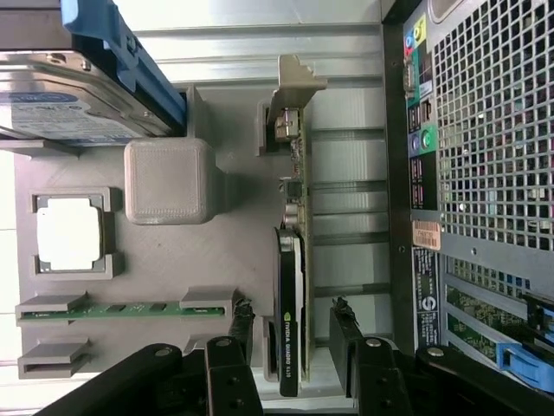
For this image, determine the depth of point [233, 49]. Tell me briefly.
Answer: Somewhere near 0.255m.
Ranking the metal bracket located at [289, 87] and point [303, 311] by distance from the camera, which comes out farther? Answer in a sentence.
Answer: The farther one is point [303, 311].
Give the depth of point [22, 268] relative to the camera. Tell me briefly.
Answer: Around 0.249m.
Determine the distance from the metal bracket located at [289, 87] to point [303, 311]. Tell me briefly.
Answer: 0.113m or so.
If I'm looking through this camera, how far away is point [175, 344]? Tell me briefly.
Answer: Around 0.256m.
